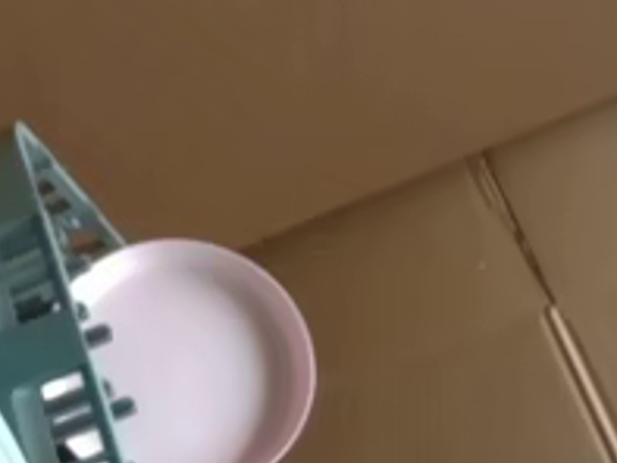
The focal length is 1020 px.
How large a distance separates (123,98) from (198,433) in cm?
32.1

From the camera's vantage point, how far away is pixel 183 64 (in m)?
0.86

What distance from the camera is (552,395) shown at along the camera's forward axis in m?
1.15

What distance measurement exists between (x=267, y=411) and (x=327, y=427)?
1.600 feet

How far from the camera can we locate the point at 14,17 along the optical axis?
73.5cm

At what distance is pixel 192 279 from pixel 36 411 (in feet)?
0.71

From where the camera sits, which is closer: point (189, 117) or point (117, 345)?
point (117, 345)

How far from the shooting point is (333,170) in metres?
1.11

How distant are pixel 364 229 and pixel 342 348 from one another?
144mm

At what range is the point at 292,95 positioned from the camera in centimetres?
95.8

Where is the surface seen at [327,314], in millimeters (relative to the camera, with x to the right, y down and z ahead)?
(18, 97, 1215)

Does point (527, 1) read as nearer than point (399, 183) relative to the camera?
Yes

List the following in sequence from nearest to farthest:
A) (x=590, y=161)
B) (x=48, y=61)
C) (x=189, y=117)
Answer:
(x=48, y=61), (x=189, y=117), (x=590, y=161)

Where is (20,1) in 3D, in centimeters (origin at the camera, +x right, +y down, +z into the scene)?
(-20.6, -16.6, 72.2)

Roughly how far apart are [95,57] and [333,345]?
51.6 centimetres

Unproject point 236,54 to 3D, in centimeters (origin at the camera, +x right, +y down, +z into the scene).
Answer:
(-6.3, -14.6, 87.6)

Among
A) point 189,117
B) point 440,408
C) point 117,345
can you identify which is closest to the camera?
point 117,345

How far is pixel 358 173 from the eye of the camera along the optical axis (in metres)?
1.13

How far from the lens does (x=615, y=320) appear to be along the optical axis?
1.17 metres

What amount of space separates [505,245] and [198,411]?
0.60m

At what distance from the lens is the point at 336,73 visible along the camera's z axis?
0.95 metres

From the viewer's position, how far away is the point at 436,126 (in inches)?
43.69

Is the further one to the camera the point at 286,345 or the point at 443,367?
the point at 443,367
